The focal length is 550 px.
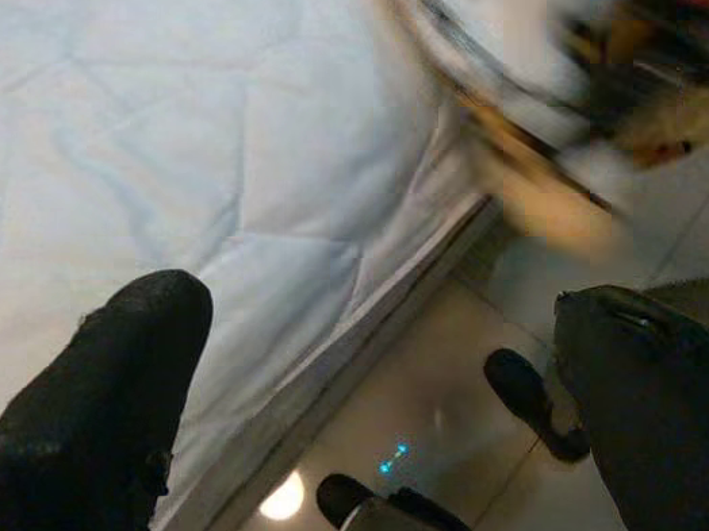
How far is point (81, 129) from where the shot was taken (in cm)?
26.4

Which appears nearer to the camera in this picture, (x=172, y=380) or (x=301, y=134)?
(x=172, y=380)

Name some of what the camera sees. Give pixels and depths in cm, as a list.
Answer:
- tiled floor (439,392): 79.4 cm

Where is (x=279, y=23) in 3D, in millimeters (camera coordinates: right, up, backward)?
(-39, 127, -286)

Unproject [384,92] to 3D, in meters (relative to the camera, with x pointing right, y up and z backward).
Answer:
(0.016, 0.091, -0.288)

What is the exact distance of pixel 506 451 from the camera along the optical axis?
76.7 cm

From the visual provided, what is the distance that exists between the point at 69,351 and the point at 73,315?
19.4 centimetres

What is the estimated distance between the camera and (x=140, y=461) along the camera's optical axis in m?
0.072

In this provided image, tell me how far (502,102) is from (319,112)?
0.092 metres

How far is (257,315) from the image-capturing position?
28.4cm

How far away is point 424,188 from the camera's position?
342 millimetres

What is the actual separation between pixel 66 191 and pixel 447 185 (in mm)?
221

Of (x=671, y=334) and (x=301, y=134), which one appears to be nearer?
(x=671, y=334)

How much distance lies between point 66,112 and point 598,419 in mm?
272

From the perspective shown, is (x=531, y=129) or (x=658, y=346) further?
(x=531, y=129)

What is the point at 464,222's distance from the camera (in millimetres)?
400

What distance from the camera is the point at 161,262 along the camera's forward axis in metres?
0.259

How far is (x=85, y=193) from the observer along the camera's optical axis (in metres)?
0.256
